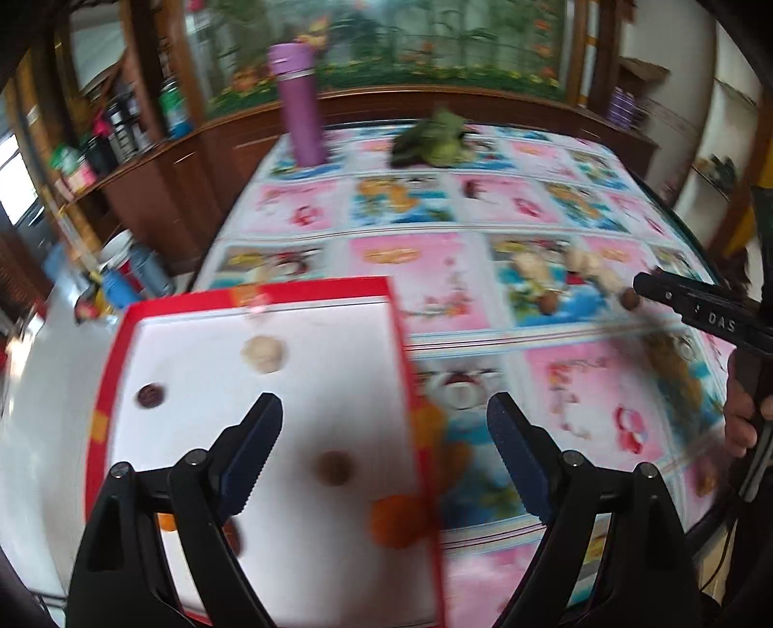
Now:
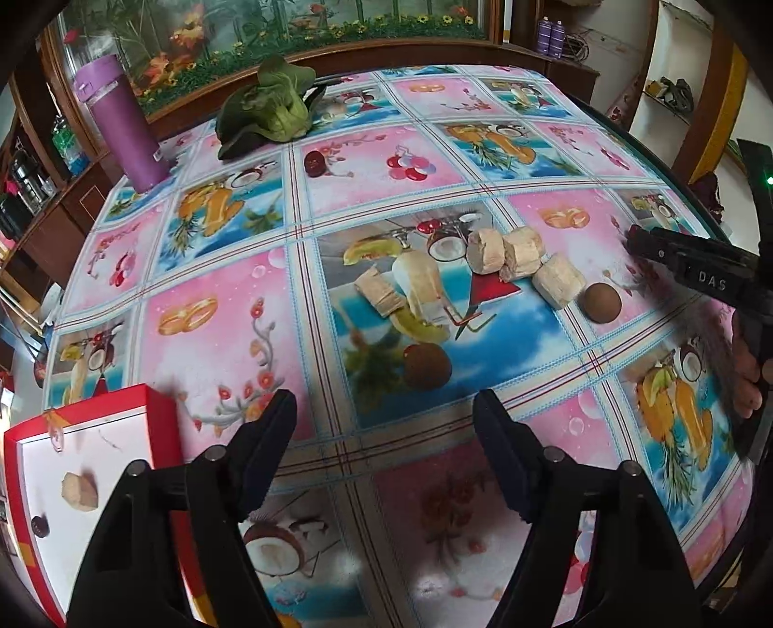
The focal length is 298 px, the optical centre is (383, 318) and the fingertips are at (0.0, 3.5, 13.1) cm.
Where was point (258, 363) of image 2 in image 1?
[453, 288]
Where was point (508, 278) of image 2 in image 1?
[583, 276]
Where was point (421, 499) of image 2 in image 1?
[547, 366]
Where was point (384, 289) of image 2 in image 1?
[523, 268]
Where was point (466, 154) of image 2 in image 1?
[559, 206]
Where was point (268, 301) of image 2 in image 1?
[455, 259]
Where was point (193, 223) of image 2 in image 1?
[378, 201]
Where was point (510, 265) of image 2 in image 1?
[586, 269]
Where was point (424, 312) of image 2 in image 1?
[543, 283]
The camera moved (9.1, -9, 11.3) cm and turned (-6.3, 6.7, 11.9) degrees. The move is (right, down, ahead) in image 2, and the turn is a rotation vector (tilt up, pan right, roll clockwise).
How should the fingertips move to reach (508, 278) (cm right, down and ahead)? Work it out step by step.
Same point in image 1: (583, 276)
Lens distortion: too large to triangulate
Estimated depth: about 15.9 cm
Right of the camera: about 7.2 cm
Down from the camera: about -2.3 cm
From the fingertips = (right, down, depth) - fingertips = (7.2, -2.3, 15.9) - (0.0, 3.5, 13.1) = (7.2, -5.8, 2.8) cm
Between the fingers? no
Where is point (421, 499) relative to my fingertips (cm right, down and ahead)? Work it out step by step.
Same point in image 1: (547, 366)
Lens distortion: too large to triangulate
Estimated depth: about 11.3 cm
Right of the camera: about 1.7 cm
Down from the camera: about 8.0 cm
From the fingertips = (right, down, depth) - fingertips = (1.7, 8.0, 11.3) - (0.0, 3.5, 13.1) = (1.7, 4.5, -1.8) cm
Between the fingers? no
